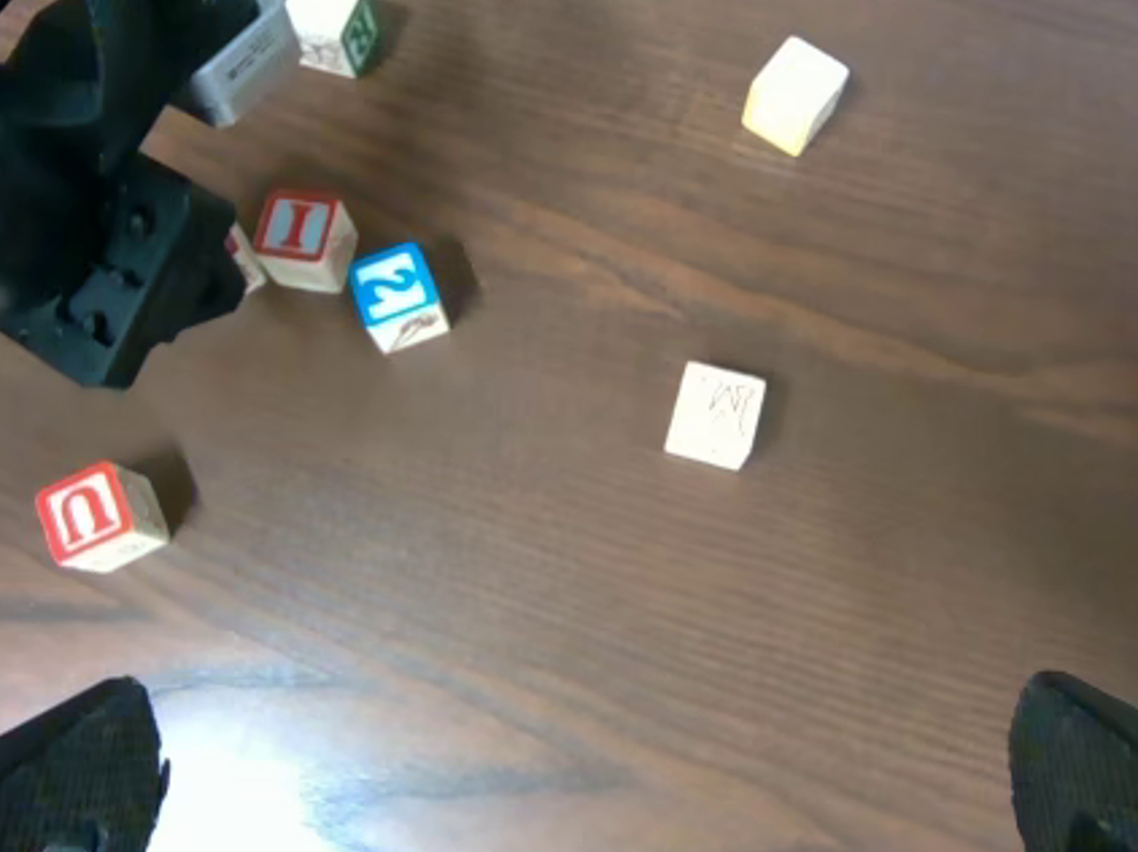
Quick one: is the pale block seen at (715, 424) under 70 mm wide? Answer: Yes
I'm wondering how far the red-printed block seen at (103, 521) is from the pale block seen at (715, 424). Answer: 227 mm
